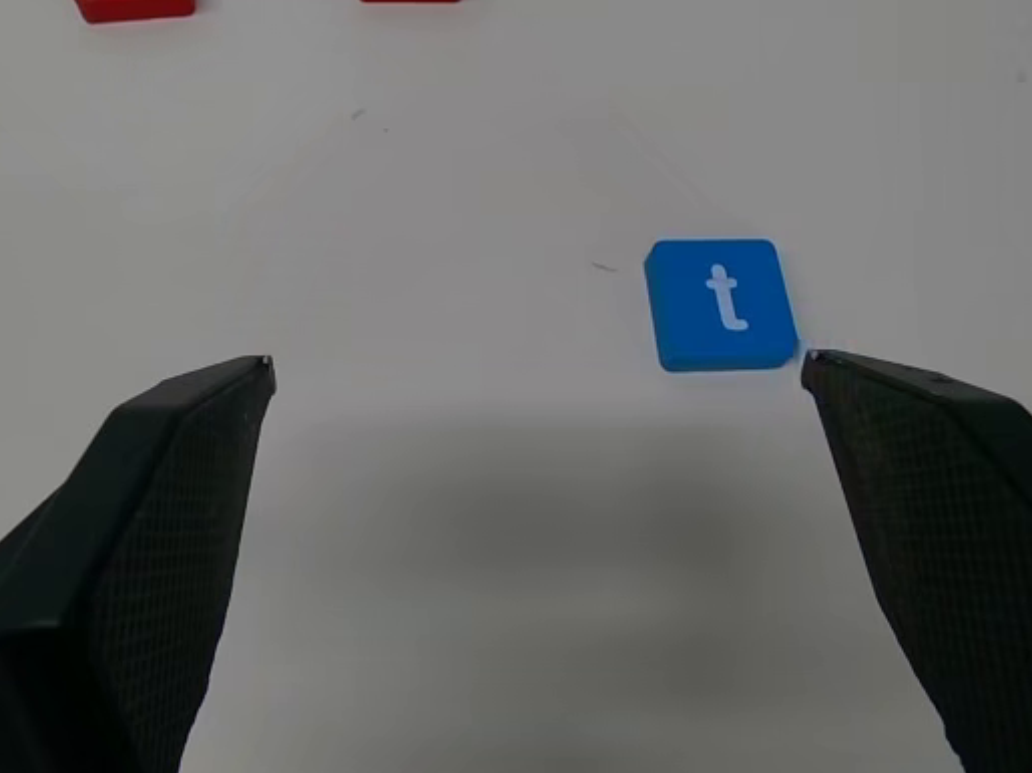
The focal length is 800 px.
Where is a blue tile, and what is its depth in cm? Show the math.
Position in the image: (719, 298)
Endpoints: (651, 308), (787, 301)
Span in pixels = sqrt((787 - 651)**2 + (308 - 301)**2) = 136 px
Physical span ~ 3.2 cm
Depth = focal length * physical span / span in pixels = 800 * 3.2 / 136 = 18.8 cm
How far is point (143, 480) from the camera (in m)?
0.066
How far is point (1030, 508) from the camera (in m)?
0.064
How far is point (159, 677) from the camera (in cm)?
6.7
